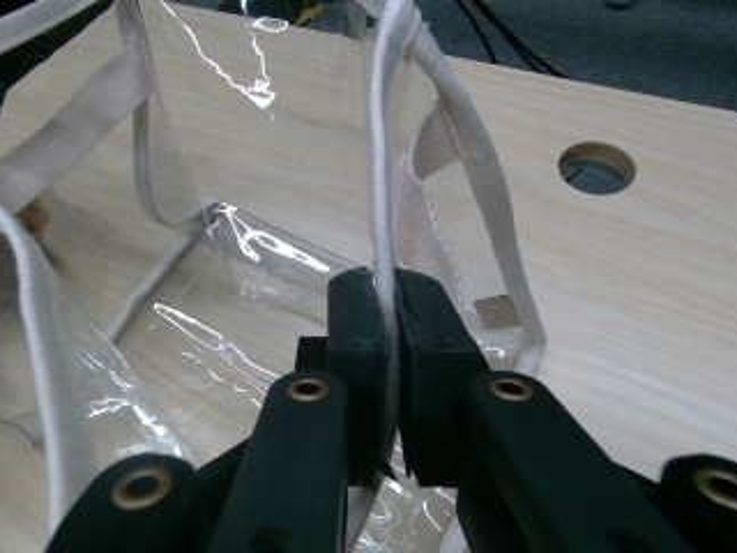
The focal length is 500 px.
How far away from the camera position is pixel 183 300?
333 millimetres

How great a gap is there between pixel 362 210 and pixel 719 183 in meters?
0.235

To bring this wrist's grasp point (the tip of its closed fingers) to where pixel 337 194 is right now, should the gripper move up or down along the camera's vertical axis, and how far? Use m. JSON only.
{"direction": "up", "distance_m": 0.067}

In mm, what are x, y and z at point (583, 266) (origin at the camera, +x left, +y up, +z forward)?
(-132, 6, 317)

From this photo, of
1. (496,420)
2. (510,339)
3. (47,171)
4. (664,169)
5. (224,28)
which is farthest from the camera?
(224,28)

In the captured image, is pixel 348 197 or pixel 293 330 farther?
pixel 348 197

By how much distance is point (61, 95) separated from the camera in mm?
477

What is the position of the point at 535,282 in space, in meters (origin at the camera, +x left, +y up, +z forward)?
(-0.102, -0.004, 0.314)

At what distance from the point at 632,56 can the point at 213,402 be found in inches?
57.61

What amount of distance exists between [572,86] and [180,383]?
36.4 centimetres

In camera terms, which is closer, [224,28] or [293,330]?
[293,330]

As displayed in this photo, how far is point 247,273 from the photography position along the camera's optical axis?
1.114ft

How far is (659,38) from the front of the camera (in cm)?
137.1

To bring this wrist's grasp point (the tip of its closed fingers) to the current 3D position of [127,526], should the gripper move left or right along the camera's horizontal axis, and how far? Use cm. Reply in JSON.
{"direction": "left", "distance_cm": 2.7}

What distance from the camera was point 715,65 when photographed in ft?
4.254

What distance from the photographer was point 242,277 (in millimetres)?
338

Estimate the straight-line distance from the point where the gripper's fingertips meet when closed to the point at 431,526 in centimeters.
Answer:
18.1

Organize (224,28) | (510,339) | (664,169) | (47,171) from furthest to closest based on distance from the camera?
(224,28)
(664,169)
(510,339)
(47,171)

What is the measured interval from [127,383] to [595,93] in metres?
0.397

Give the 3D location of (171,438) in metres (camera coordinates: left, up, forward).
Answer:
(0.114, -0.094, 0.283)

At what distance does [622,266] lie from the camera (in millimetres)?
314

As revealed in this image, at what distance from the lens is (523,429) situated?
64 mm

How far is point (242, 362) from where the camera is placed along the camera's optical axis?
30.5cm

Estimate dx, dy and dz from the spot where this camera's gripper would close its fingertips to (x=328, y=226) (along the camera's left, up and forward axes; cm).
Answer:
(3.1, 4.1, 24.1)

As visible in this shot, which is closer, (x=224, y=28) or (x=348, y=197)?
(x=348, y=197)

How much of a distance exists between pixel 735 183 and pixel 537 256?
0.141m

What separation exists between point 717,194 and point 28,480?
18.10 inches
